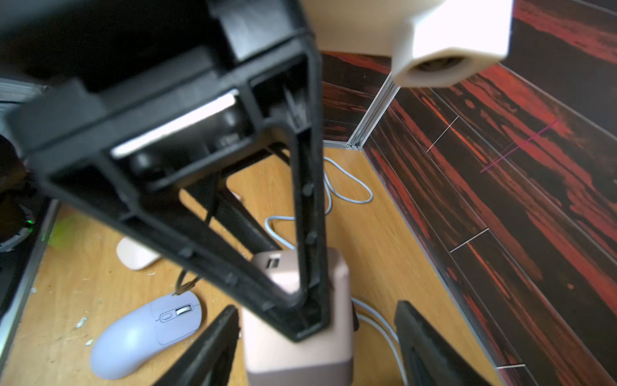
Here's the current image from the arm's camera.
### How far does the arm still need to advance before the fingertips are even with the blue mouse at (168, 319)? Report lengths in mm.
roughly 110 millimeters

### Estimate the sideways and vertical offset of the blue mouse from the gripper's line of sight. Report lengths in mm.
185 millimeters to the left / 165 millimeters down

